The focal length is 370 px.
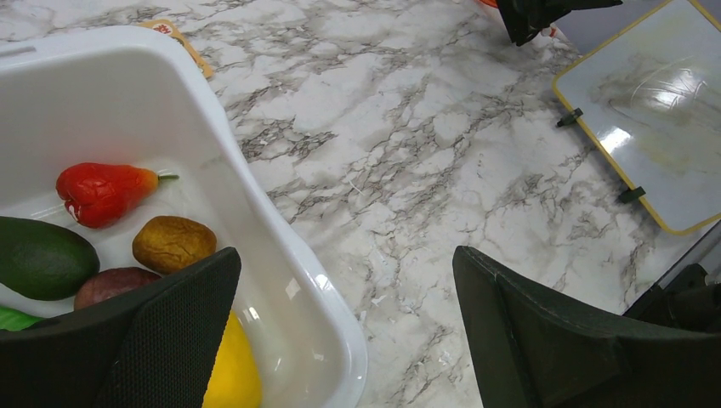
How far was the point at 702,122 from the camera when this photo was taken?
1.678ft

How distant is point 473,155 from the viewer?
51.5 centimetres

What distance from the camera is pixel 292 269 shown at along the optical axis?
9.39 inches

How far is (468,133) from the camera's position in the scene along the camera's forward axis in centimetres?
52.9

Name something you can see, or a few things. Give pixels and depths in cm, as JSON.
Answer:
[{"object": "red pepper", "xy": [106, 192], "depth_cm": 31.0}, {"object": "dark green avocado", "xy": [42, 257], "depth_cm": 27.6}]

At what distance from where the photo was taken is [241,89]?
0.454 m

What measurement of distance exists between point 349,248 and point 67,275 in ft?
0.813

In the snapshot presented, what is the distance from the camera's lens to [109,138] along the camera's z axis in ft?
1.045

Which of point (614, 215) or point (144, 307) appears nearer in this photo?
point (144, 307)

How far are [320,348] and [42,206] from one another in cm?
29.0

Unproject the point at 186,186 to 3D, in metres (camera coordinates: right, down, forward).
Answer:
(-0.184, -0.023, 0.380)

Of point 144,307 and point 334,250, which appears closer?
point 144,307

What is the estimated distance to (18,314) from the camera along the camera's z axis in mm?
285

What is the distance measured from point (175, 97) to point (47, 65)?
0.258ft

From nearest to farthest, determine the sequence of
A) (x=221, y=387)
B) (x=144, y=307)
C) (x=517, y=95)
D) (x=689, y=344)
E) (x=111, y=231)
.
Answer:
(x=689, y=344) < (x=144, y=307) < (x=221, y=387) < (x=111, y=231) < (x=517, y=95)

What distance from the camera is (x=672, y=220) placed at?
0.518 meters

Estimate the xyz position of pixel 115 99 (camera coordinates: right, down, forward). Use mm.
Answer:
(-198, -87, 290)

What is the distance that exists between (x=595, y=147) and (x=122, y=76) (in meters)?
0.644
